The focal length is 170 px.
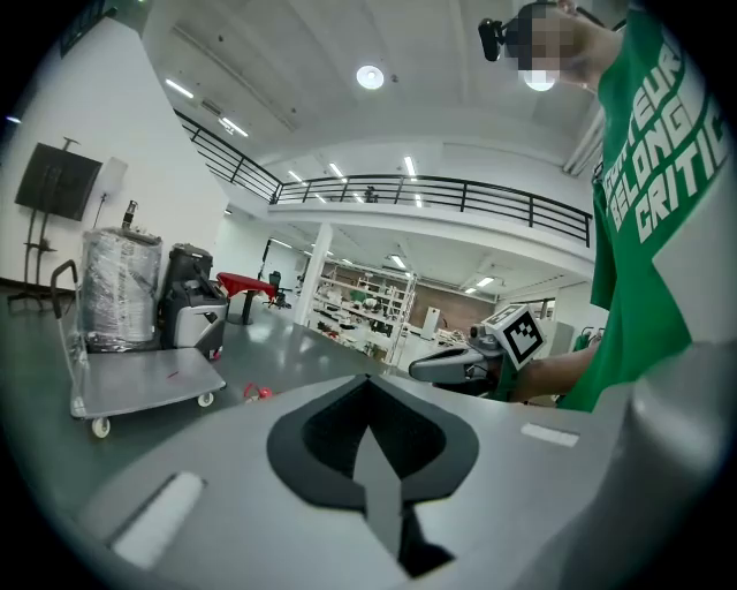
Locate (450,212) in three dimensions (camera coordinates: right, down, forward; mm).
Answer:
(1395, -1363, 2645)

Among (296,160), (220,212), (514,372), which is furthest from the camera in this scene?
(296,160)

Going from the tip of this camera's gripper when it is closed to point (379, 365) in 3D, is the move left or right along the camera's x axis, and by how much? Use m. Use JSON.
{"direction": "right", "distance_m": 0.181}

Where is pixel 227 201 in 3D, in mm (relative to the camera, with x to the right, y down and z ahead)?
(-2474, -1621, 2372)

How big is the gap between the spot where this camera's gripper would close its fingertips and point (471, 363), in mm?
171

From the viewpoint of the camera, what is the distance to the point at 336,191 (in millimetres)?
4190

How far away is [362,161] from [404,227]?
4595mm

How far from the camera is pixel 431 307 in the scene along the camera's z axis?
293.81 inches

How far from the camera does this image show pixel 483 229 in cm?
250.2

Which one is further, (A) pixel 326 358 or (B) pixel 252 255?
(B) pixel 252 255

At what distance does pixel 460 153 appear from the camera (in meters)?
3.244

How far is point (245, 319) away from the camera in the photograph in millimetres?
2679

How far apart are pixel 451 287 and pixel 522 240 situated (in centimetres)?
478.1

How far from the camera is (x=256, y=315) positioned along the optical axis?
11.293ft

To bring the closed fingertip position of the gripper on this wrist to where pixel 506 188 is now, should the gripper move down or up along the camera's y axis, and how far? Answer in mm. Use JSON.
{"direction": "up", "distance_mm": 2060}

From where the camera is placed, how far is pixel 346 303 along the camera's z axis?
3483 millimetres

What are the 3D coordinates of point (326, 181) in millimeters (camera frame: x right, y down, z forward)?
(-1185, -3174, 4406)

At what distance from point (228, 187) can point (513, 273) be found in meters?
7.739

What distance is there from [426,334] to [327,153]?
28.211 ft

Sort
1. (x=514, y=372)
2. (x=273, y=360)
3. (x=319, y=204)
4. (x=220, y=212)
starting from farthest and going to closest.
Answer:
(x=319, y=204) → (x=220, y=212) → (x=273, y=360) → (x=514, y=372)

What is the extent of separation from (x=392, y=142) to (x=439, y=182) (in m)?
2.024

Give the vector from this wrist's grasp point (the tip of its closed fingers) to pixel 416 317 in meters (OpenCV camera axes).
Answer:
(2.160, 1.049, 7.576)

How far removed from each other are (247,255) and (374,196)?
16.443 feet

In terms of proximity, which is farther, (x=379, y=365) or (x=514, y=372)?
(x=379, y=365)

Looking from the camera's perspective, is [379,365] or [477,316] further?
[477,316]

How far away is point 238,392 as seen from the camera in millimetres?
1194

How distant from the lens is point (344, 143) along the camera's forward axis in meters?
4.213
